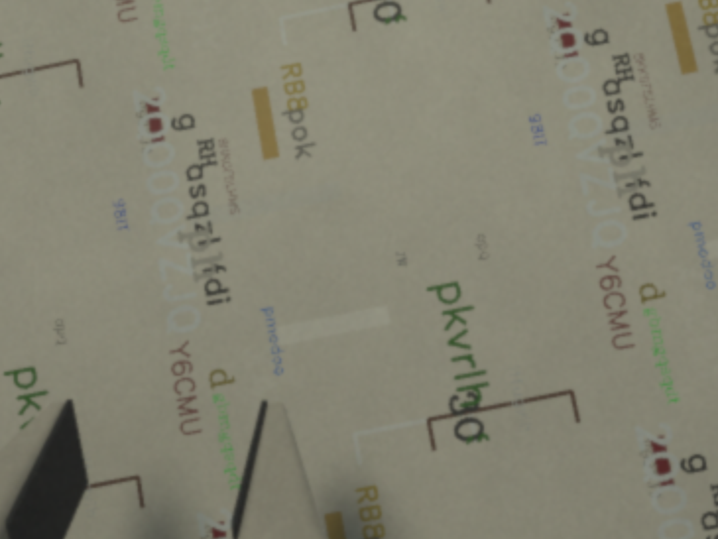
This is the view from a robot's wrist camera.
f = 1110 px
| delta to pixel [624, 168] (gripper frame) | right by 7.4 cm; up by 2.6 cm; forward by 4.5 cm |
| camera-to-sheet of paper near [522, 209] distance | 19.9 cm |
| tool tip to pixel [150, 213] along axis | 4.4 cm |
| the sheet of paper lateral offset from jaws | right by 5.6 cm |
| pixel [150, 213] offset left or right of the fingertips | left by 1.2 cm |
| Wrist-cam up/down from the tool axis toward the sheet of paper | up |
